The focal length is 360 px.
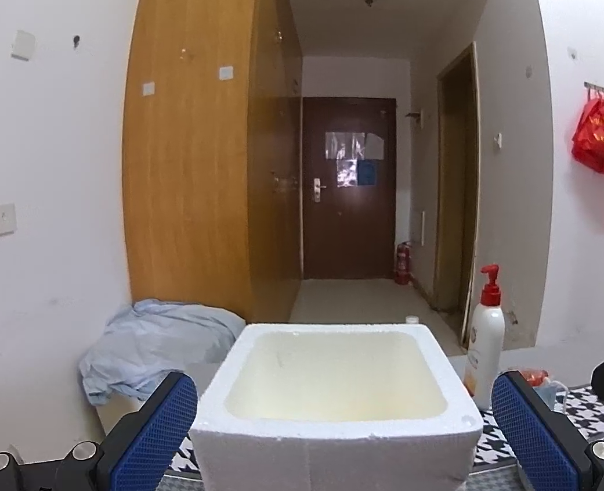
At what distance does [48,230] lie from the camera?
97.3 centimetres

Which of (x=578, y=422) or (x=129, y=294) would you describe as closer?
(x=578, y=422)

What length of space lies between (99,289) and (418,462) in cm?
141.5

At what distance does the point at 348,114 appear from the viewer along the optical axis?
3747 millimetres

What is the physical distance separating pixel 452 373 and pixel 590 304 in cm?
161.0

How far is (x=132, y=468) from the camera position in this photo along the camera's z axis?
0.068m

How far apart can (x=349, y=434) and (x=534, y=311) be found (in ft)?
5.134

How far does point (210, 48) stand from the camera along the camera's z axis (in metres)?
1.328

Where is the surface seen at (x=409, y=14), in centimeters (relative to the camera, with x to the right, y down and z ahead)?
(83.6, -196.1, 245.2)

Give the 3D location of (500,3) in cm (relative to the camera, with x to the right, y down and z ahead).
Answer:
(104.0, -138.6, 142.1)

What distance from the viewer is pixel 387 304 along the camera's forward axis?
3.094 meters

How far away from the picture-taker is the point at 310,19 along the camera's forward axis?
8.954 feet

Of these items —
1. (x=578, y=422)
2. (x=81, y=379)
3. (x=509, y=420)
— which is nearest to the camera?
(x=509, y=420)

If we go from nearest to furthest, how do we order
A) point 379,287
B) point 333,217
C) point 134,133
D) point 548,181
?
point 548,181, point 134,133, point 379,287, point 333,217

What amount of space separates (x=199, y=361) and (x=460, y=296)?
7.591 ft

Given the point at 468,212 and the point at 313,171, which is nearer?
the point at 468,212

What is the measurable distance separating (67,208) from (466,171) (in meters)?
2.562

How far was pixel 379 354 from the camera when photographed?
326 mm

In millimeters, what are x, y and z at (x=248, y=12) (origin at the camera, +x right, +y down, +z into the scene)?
(-256, -998, 1290)

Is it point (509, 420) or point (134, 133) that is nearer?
point (509, 420)

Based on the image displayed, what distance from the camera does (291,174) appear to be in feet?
10.016

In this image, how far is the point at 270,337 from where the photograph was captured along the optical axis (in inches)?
13.15

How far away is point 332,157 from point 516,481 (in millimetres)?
3771
